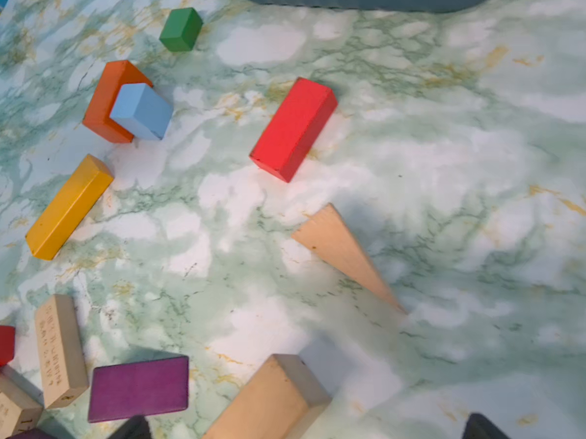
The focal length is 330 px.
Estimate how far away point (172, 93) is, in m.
0.29
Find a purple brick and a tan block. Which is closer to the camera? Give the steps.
Purple brick: at (137, 388), depth ≈ 19.6 cm
Tan block: at (65, 379), depth ≈ 22.3 cm
Comparison: 19.6 < 22.3
Closer: purple brick
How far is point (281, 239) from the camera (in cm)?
20.3
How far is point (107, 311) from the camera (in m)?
0.24
